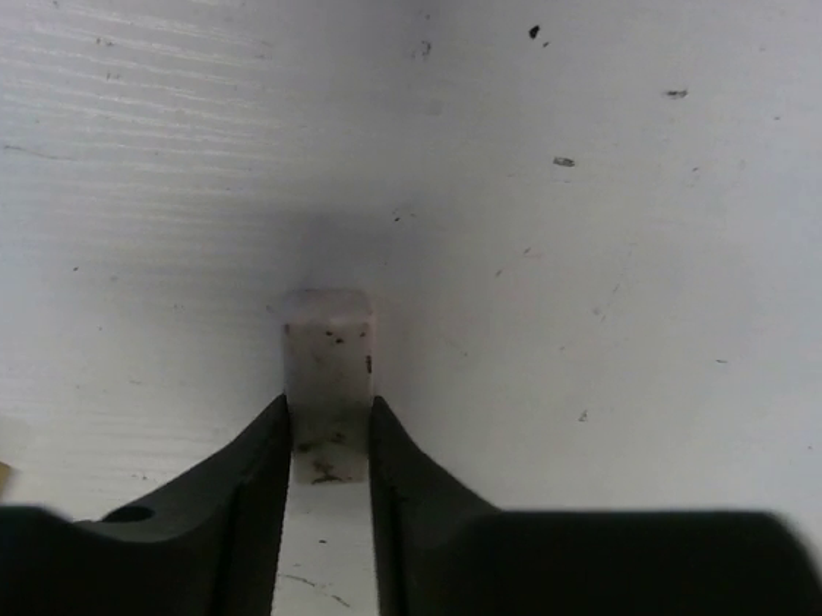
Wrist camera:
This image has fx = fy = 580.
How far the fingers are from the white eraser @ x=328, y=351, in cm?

3.0

